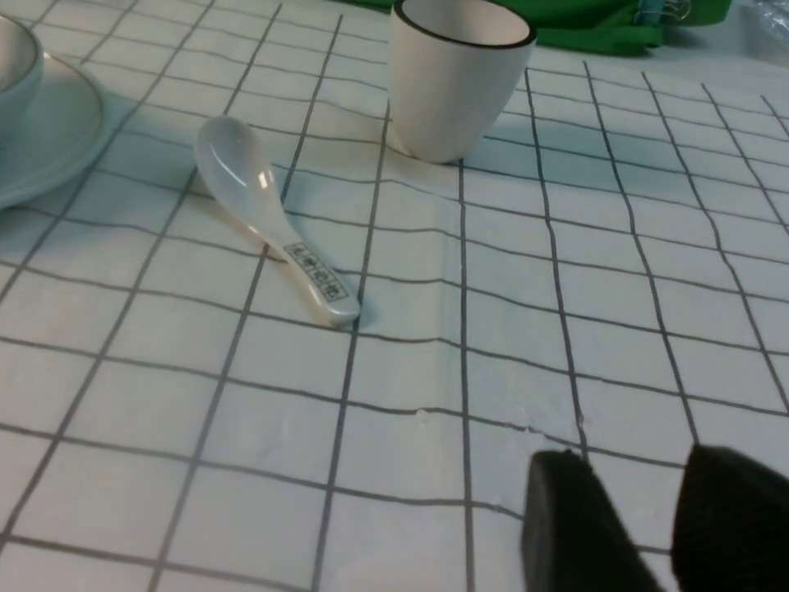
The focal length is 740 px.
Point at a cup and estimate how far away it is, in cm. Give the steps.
Location: (459, 62)
Endpoints: (390, 81), (518, 81)
Apparent size = 518 − 390 = 128 px
Physical size ≈ 6.8 cm
Depth = focal length × physical size ÷ apparent size = 740 × 6.8 ÷ 128 = 39.3 cm
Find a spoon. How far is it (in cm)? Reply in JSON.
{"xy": [233, 163], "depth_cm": 37.1}
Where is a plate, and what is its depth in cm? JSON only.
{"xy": [2, 175], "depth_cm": 34.5}
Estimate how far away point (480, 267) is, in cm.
36.6
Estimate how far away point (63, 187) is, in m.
0.362
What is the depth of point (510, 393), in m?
0.306
